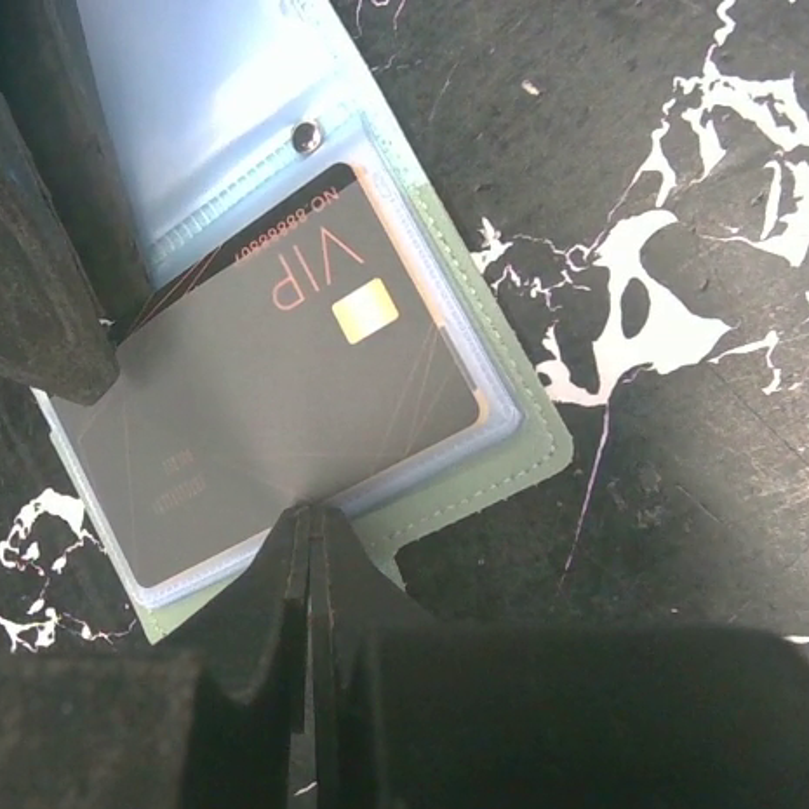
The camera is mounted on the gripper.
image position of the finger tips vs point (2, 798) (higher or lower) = higher
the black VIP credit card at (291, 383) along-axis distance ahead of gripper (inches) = 0.8
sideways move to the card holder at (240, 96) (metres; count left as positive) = 0.013
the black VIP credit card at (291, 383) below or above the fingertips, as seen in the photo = above
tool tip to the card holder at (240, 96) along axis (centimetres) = 6.4
